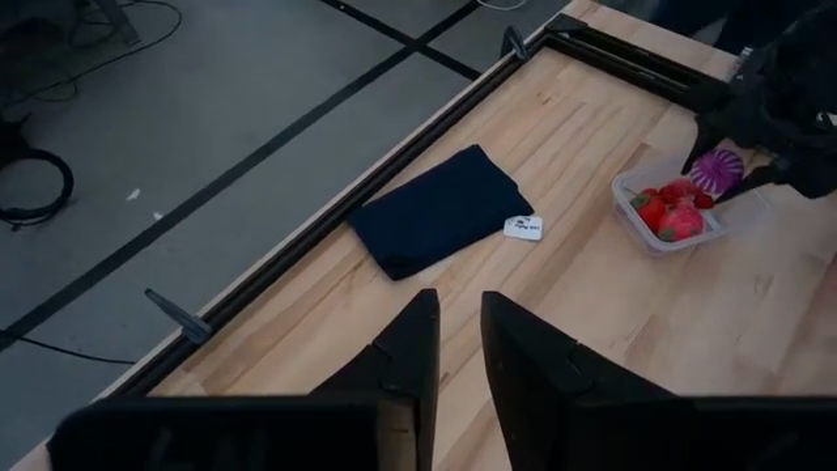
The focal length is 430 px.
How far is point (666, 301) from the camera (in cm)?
52.6
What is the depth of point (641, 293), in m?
0.532
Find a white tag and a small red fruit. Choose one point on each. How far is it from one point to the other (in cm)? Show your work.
White tag: at (525, 226), depth ~ 58.4 cm
Small red fruit: at (649, 207), depth ~ 55.5 cm
Gap across the image ~ 15.9 cm
Depth gap = 58.4 - 55.5 = 2.9 cm
Distance = sqrt(gap across the image**2 + depth gap**2) = sqrt(15.9**2 + 2.9**2) = 16.2 cm
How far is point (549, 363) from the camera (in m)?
0.067
